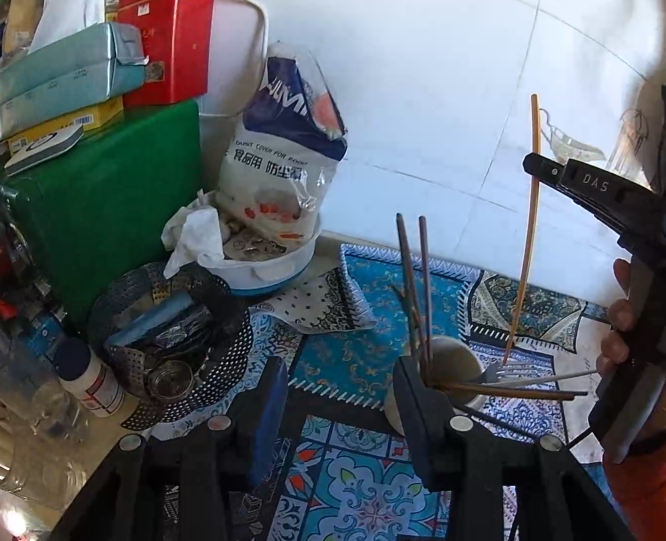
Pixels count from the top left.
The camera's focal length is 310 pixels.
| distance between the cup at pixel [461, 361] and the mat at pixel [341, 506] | 8in |
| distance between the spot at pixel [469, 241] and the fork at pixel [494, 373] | 10in |
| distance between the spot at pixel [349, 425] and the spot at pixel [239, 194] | 12in |
